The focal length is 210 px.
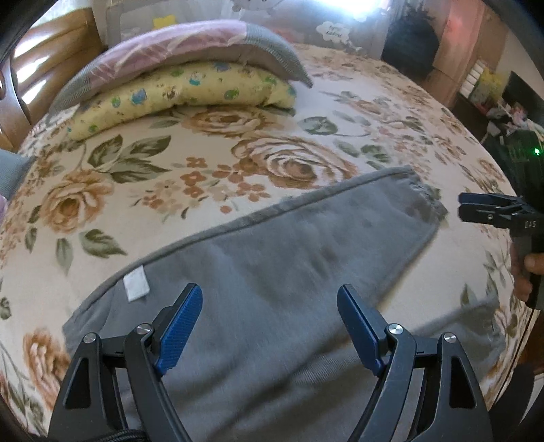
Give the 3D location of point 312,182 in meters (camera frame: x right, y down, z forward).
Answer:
(0.057, -0.063, 0.270)

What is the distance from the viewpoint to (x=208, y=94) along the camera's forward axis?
30.6cm

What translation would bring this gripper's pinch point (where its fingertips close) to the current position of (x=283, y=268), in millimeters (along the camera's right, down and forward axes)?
(13, 3, 73)

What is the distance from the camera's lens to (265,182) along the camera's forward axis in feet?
0.866

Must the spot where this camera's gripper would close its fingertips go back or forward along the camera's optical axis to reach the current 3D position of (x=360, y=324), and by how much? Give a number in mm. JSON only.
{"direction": "back", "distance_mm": 47}

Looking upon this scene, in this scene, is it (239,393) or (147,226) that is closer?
(239,393)

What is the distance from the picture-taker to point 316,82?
479 millimetres

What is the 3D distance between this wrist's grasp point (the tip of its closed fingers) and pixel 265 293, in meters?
0.061

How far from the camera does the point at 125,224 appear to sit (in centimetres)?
21.2

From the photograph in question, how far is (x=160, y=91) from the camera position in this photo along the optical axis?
0.894 feet

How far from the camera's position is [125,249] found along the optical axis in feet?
0.644

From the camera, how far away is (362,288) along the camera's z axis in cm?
19.1

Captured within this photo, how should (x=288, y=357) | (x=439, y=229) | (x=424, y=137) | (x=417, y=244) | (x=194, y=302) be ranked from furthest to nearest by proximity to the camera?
1. (x=424, y=137)
2. (x=439, y=229)
3. (x=417, y=244)
4. (x=288, y=357)
5. (x=194, y=302)

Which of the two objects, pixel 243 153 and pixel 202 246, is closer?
pixel 202 246

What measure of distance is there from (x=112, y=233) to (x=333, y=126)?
39.7cm

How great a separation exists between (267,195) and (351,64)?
3.234 feet

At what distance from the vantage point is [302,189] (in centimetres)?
26.3

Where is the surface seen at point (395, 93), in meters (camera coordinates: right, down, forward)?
(0.487, -0.525, 0.569)

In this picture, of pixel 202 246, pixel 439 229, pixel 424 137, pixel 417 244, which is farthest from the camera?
pixel 424 137

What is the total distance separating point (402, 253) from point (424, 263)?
0.139 feet

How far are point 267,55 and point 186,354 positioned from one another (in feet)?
1.446

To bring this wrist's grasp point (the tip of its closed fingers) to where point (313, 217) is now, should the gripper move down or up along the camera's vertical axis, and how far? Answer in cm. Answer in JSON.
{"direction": "up", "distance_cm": 5.0}

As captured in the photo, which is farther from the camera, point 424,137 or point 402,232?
point 424,137

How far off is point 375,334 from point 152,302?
17.9 cm

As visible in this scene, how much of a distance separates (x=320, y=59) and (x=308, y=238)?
923 millimetres

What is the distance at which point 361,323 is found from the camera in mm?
83

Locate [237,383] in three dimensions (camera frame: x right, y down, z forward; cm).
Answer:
(-2.3, 11.2, 12.2)
